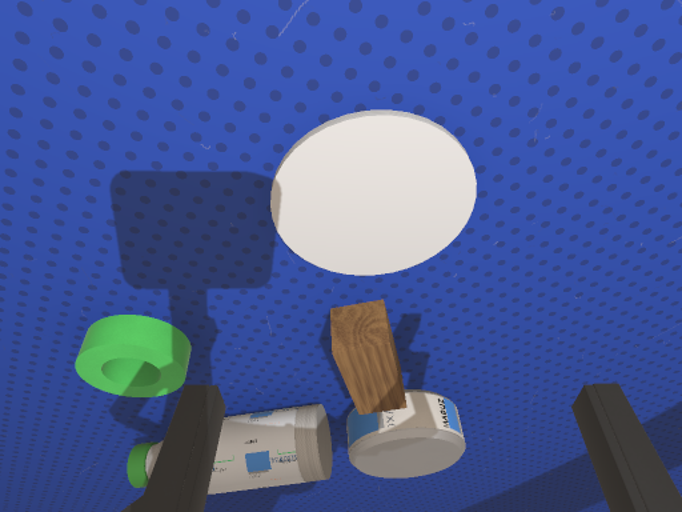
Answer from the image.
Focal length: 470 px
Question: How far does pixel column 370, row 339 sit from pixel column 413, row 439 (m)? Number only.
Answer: 0.111

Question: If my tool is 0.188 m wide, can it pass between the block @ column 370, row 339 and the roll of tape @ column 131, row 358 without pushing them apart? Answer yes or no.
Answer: no

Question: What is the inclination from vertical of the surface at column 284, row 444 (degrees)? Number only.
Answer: 21

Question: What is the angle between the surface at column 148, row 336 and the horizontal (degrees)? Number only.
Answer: 90

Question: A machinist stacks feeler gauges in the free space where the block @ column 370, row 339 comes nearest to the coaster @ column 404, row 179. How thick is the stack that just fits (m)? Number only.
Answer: 0.026

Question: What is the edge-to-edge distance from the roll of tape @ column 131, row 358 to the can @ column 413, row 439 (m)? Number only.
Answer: 0.127

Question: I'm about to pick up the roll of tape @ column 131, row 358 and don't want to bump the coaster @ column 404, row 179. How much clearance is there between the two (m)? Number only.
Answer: 0.095

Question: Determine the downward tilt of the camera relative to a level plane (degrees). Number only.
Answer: 44

